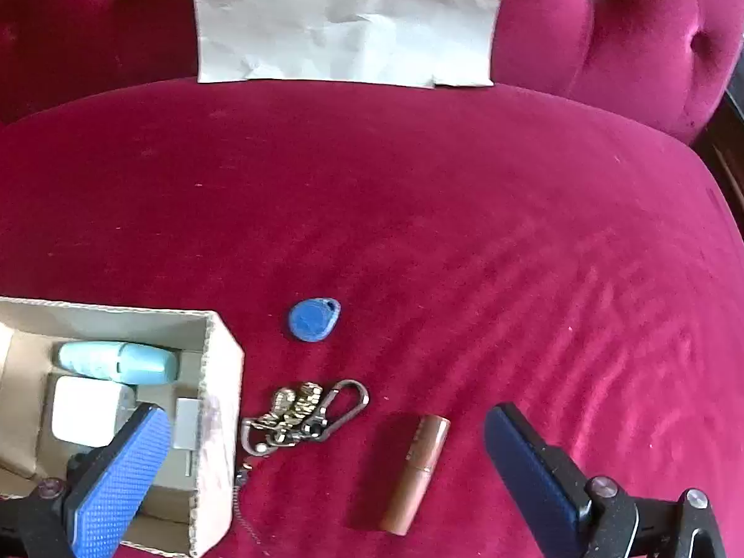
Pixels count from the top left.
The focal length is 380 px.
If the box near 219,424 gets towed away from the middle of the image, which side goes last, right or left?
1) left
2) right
2
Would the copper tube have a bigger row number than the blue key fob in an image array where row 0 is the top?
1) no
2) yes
2
